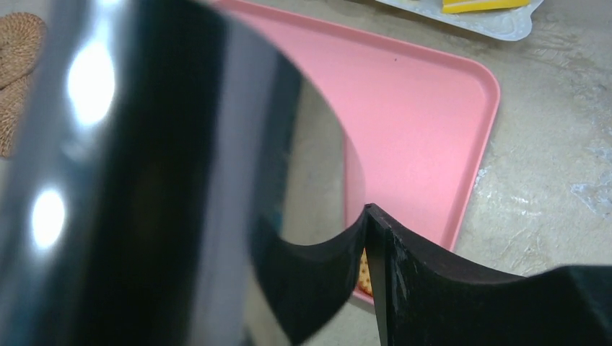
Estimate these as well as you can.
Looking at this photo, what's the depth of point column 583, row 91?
10.3 inches
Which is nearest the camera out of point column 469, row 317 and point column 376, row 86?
Point column 469, row 317
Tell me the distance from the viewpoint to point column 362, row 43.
11.8 inches
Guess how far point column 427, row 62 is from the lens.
11.2 inches
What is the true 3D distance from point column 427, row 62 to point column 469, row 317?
10.9 inches
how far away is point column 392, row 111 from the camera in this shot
10.8 inches
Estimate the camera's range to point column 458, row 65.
10.9 inches
